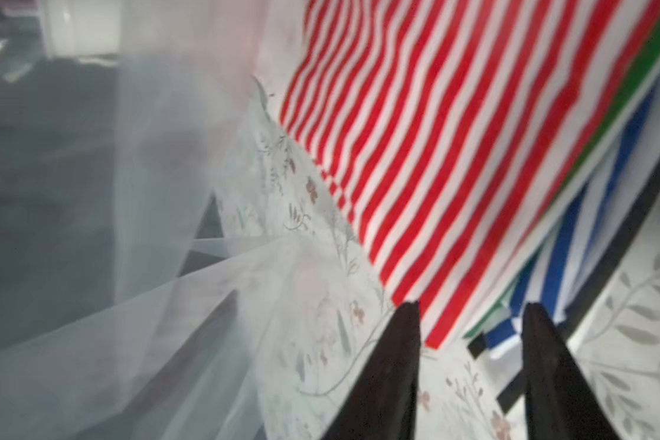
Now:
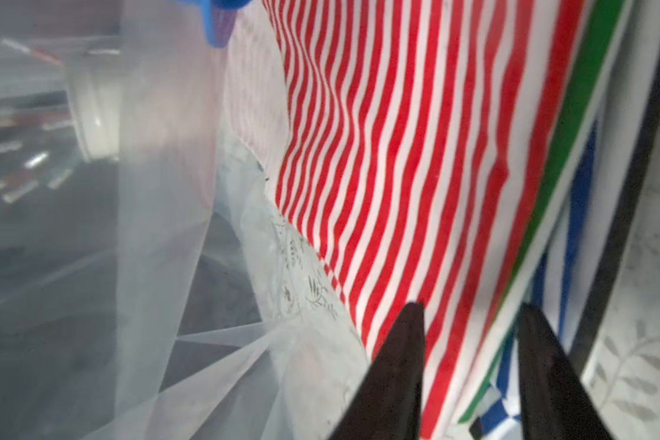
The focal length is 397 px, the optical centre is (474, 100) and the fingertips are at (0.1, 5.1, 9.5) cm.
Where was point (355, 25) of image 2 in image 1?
out of view
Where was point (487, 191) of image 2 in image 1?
[549, 114]
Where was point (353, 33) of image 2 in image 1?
out of view
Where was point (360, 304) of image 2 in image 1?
[373, 223]
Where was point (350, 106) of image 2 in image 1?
[386, 24]
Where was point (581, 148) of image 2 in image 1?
[653, 81]
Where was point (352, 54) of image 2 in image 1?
out of view
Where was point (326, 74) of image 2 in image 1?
out of view
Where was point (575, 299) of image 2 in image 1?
[606, 229]
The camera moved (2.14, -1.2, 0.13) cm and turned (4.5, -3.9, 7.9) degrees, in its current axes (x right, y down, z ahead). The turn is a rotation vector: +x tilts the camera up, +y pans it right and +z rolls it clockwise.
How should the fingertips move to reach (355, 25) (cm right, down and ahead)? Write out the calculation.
In image 1: out of view, so can't triangulate
Depth: about 13.4 cm
Right of the camera = (x - centre x) * depth / focal length = (355 - 474) * 13.4 / 397 = -4.0 cm
Down from the camera = (y - centre y) * depth / focal length = (25 - 100) * 13.4 / 397 = -2.5 cm
From the fingertips = (right, down, depth) - fingertips = (-4.0, -2.5, 13.4) - (0.1, 5.1, 9.5) = (-4.1, -7.6, 3.9) cm
If I closed now, would that point be between the fingertips? no
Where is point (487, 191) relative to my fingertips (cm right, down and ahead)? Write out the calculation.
In image 1: (549, 114)
Lens distortion: small
Corrected for the turn = (549, 114) rotated by (-4.5, 3.9, -7.9) degrees = (581, 133)
Parallax in x = 581 - 487 = 94 px
Pixels from centre = 581 - 474 = 107 px
Depth = (focal length * move right - pixels from centre * move ahead) / parallax = (397 * 2.14 - 107 * 0.13) / 94 = (849.58 - 13.91) / 94 = 835.67 / 94 = 8.9 cm
Right of the camera = (x - centre x) * depth / focal length = (487 - 474) * 8.9 / 397 = 0.3 cm
Down from the camera = (y - centre y) * depth / focal length = (191 - 100) * 8.9 / 397 = 2.0 cm
From the fingertips = (right, down, depth) - fingertips = (0.3, 2.0, 8.9) - (0.1, 5.1, 9.5) = (0.2, -3.1, -0.6) cm
If I closed now, would that point be between the fingertips? no
